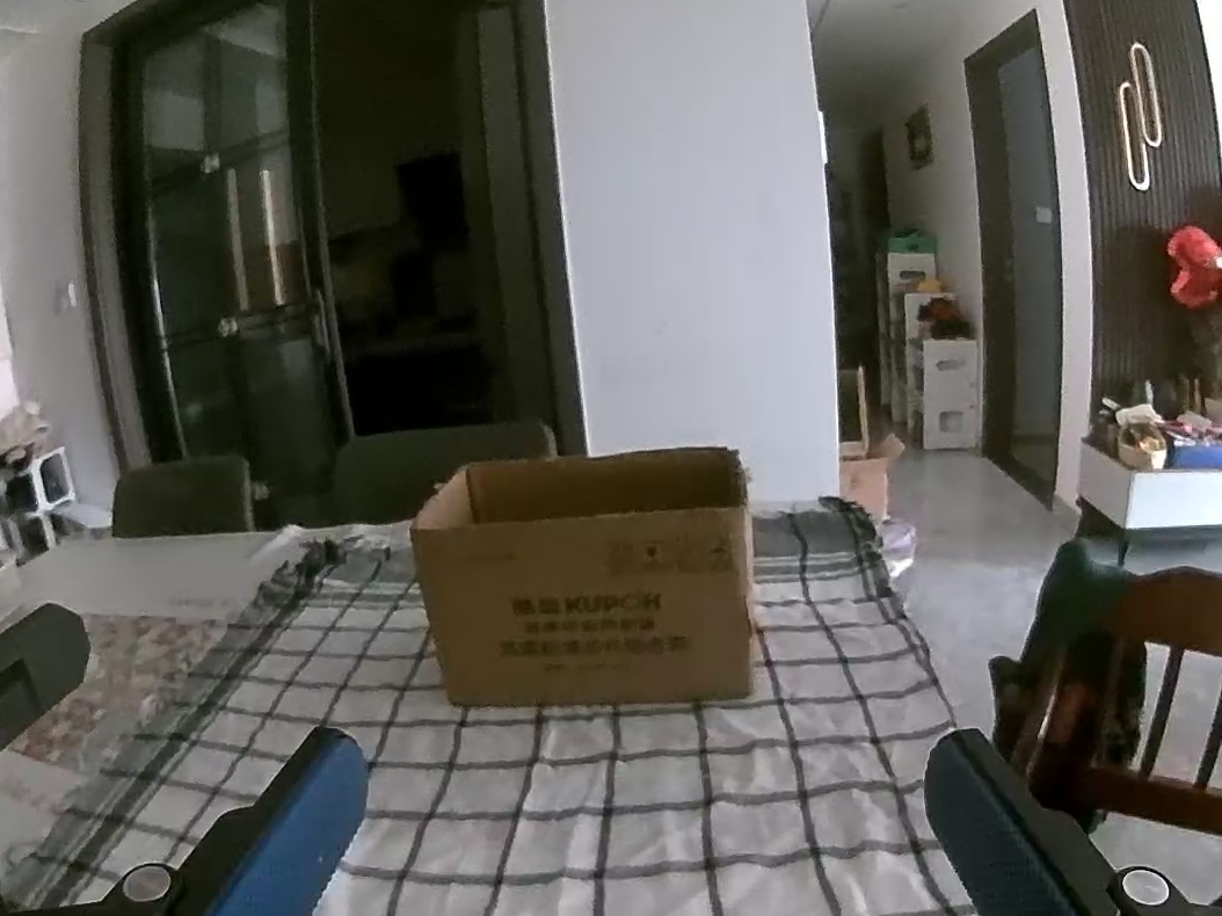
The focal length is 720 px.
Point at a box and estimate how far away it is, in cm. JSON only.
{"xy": [574, 581], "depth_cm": 47.6}
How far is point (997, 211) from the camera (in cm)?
300.7
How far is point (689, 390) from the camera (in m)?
1.627
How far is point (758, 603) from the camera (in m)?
0.647
